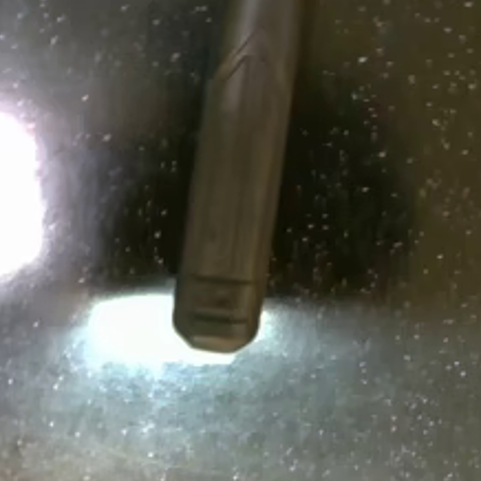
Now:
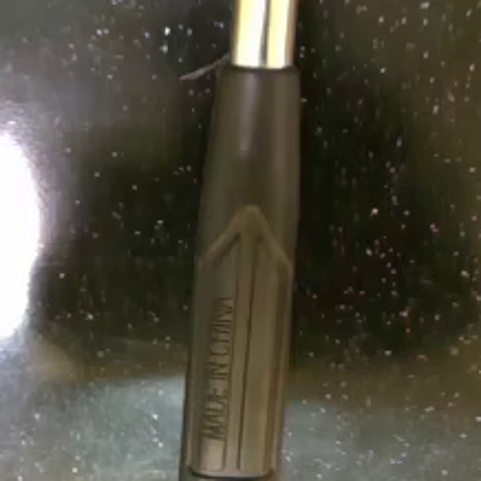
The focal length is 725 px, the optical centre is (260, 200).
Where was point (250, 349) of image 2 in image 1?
[249, 162]
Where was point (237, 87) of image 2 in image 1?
out of view
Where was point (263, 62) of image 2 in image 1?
out of view
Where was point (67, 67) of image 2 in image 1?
out of view
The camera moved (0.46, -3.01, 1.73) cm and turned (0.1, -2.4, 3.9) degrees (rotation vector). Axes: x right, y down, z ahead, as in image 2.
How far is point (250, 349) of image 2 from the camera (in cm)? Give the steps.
In image 1: (249, 162)
Lens distortion: small
With the camera's turn undone = (249, 162) rotated by (-0.1, 2.4, -3.9) degrees = (277, 163)
Shift in y = 163 − 349 = -186 px
Pixels from centre = 163 − 200 = -37 px
Depth = (focal length × move down − pixels from centre × move ahead) ÷ shift = (725 × (-3.01) − (-37) × 1.73) ÷ (-186) = (-2182.25 − (-64.01)) ÷ (-186) = -2118.24 ÷ (-186) = 11.4 cm
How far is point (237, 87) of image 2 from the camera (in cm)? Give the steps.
In image 1: out of view, so can't triangulate
Depth ≈ 10.6 cm
